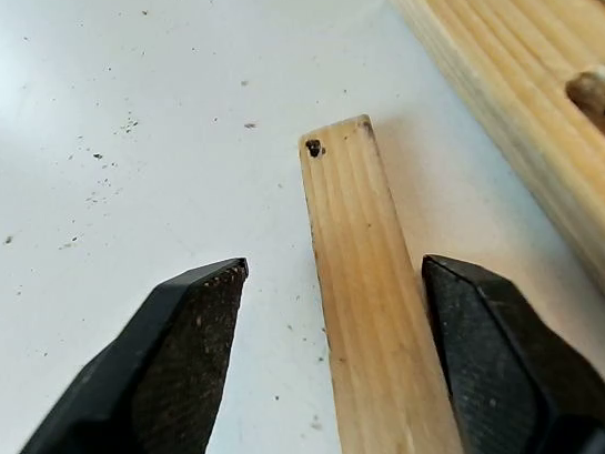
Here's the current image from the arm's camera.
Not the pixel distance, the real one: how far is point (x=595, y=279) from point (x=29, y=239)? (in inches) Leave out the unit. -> 8.7
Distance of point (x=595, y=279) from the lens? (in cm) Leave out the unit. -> 8.7
